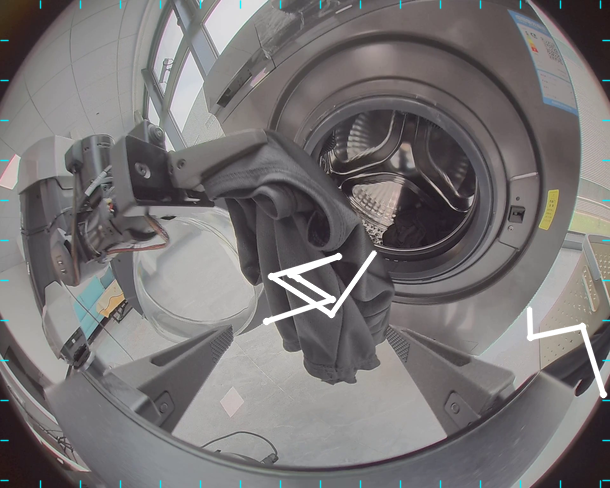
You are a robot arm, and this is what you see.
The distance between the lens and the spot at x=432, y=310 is 0.29 m.
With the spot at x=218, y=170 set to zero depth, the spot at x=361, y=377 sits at 0.30 m.
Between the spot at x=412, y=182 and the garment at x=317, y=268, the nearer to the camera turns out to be the garment at x=317, y=268.
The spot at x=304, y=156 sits 0.11 m from the camera.
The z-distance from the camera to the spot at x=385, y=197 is 0.51 m.
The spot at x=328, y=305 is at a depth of 0.11 m.
